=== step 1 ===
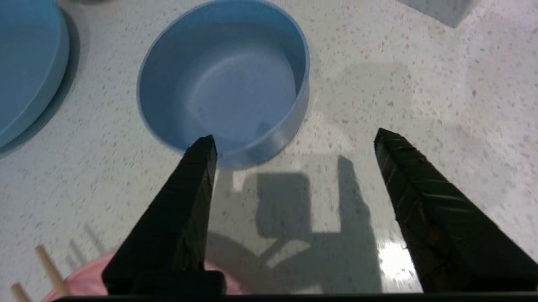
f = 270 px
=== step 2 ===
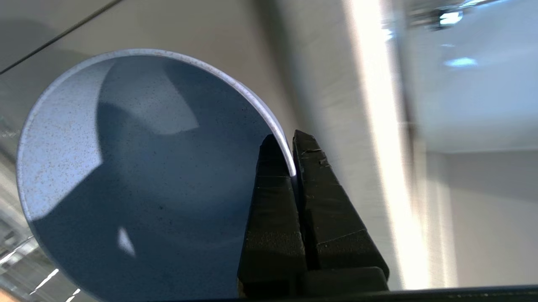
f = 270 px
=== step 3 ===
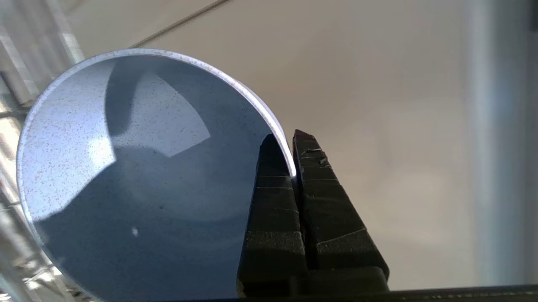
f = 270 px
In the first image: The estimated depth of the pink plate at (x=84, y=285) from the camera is twenty-one centimetres.
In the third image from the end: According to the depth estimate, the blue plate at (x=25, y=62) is thirty-one centimetres from the camera.
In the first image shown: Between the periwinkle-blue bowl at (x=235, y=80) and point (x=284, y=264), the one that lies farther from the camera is the periwinkle-blue bowl at (x=235, y=80).
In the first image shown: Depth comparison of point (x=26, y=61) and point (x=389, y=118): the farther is point (x=26, y=61).
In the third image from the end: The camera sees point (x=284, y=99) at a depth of twenty-two centimetres.
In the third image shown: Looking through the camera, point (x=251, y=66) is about twenty-four centimetres away.
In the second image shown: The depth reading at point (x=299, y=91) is twenty-four centimetres.
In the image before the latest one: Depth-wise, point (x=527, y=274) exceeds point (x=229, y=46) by twenty-four centimetres.
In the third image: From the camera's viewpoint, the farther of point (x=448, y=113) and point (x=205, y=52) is point (x=205, y=52).
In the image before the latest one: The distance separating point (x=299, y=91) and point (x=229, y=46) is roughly seven centimetres.
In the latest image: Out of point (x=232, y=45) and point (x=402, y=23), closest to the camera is point (x=402, y=23).
